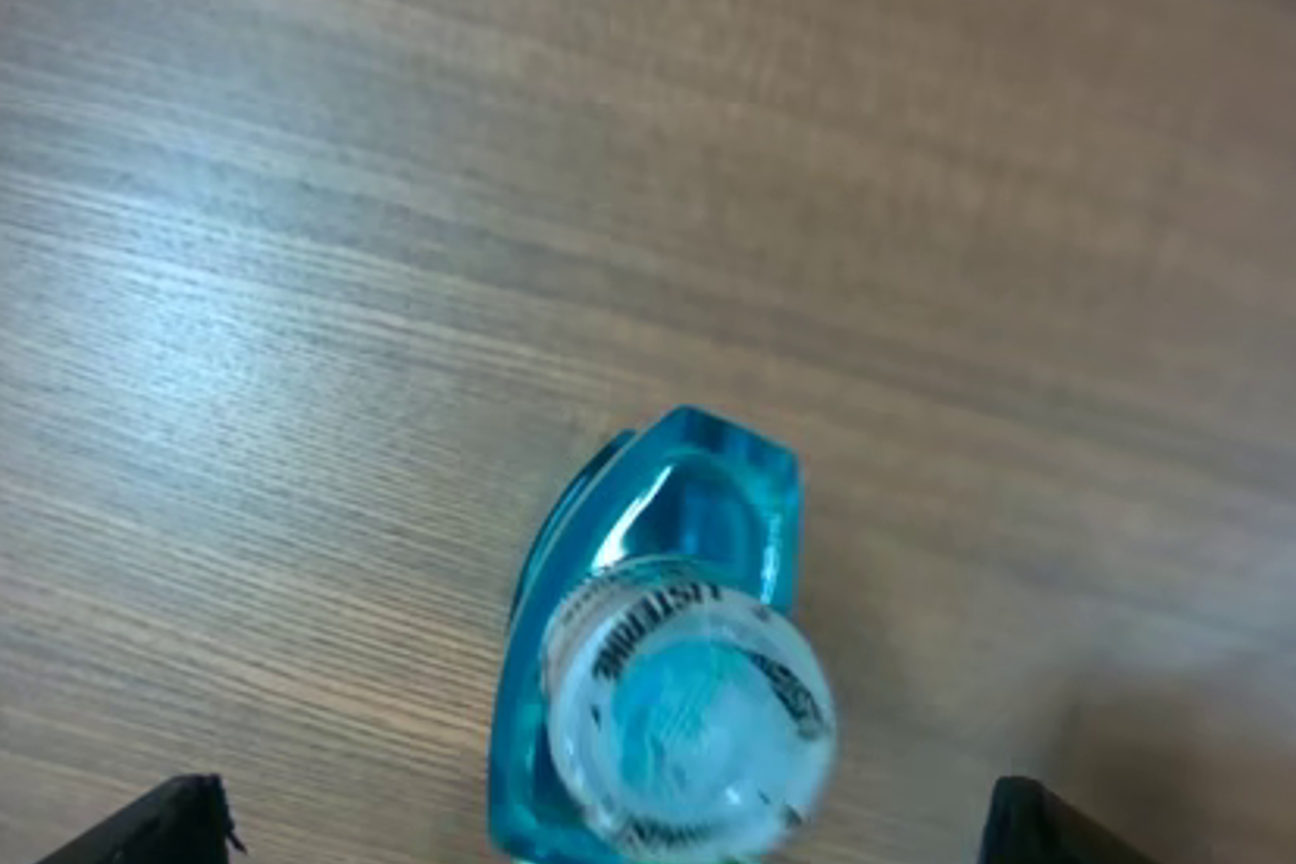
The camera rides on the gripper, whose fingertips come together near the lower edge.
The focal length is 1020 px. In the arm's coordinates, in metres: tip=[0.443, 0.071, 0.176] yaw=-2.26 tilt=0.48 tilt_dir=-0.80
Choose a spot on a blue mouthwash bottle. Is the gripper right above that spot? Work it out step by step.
Blue mouthwash bottle: at (662, 715)
Where the gripper would land: (590, 763)
Offset right in the picture ≈ 0.008 m
Offset up in the picture ≈ 0.006 m
Picture right, in the arm's axes = (cos(yaw), sin(yaw)) = (cos(-2.26), sin(-2.26)) = (-0.636, -0.772)
Picture up, in the arm's axes = (-sin(yaw), cos(yaw)) = (0.772, -0.636)
Move = offset right × picture right + offset up × picture up = 0.008 × (-0.636, -0.772) + 0.006 × (0.772, -0.636) = (0.000, -0.010) m
New position = tip + move = (0.443, 0.071) + (0.000, -0.010) = (0.443, 0.061) m
Distance to move = √(0.000² + (-0.010)²) = 0.010 m
Lined up (within 0.02 m)? 0.010 < 0.02, so yes
